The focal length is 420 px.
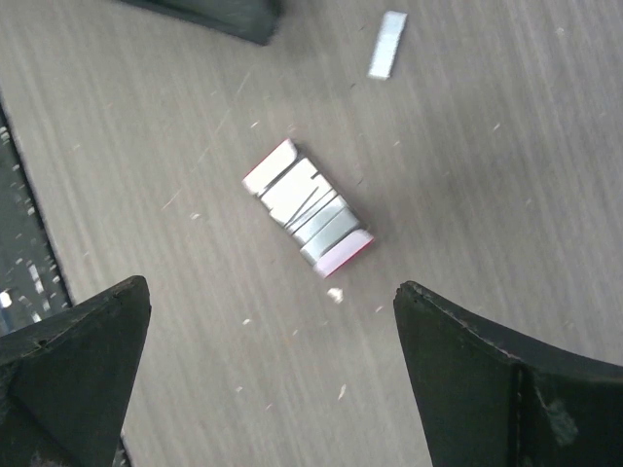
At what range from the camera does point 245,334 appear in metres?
0.278

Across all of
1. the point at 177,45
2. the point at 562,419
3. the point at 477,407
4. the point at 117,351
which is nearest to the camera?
the point at 562,419

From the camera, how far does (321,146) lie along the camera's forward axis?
25.3cm

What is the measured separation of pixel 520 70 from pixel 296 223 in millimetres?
145

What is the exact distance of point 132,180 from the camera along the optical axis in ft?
0.909

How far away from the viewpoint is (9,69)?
0.281 m

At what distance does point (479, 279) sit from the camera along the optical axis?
0.815 feet

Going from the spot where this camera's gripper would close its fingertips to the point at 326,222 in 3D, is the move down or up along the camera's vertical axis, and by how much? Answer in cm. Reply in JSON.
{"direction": "up", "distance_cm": 2.6}

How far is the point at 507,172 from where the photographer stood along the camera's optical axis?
238 millimetres

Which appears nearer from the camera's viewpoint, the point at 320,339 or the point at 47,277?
the point at 320,339

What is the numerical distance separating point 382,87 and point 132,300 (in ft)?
0.597

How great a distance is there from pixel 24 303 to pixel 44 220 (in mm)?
68

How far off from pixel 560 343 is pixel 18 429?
0.857 ft

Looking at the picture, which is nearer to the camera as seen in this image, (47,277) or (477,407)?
(477,407)

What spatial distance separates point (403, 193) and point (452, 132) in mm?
42

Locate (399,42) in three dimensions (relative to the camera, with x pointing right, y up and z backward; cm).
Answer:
(4.8, 10.6, -23.8)

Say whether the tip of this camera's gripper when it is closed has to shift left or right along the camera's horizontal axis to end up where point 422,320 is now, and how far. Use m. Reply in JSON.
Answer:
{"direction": "right", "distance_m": 0.047}

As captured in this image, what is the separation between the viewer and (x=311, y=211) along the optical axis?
248 millimetres

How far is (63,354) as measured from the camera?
0.282ft

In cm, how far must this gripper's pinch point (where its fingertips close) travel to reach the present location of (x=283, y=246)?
11.8

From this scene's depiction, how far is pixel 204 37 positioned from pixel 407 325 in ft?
0.702

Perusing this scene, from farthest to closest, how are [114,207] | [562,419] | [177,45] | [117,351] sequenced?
[114,207] > [177,45] > [117,351] > [562,419]

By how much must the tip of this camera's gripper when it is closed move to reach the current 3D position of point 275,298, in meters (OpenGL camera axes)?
(-0.009, -0.022, -0.123)

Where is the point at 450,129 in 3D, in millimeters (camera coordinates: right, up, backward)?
(76, 57, -240)

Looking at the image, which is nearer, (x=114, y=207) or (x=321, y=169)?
(x=321, y=169)

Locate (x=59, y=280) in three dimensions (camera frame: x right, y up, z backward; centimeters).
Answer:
(-18.8, -3.5, -29.9)

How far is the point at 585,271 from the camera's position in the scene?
0.238 metres
